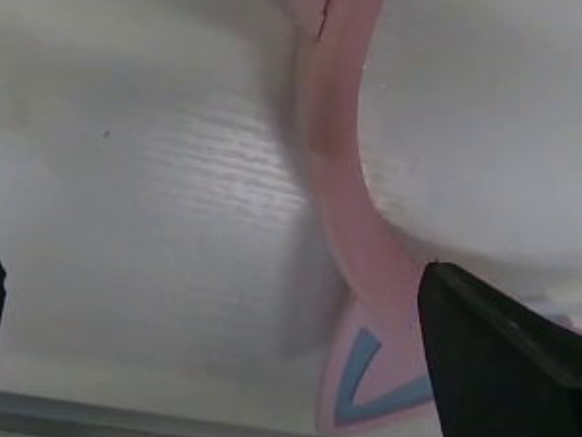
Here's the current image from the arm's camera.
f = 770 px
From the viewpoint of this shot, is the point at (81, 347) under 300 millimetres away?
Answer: yes
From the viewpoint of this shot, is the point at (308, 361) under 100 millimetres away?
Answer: no
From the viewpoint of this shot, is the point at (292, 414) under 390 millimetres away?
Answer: yes
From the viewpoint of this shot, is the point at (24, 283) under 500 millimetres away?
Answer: yes
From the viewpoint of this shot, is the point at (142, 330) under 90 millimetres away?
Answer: no
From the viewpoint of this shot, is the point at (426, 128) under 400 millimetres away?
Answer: yes
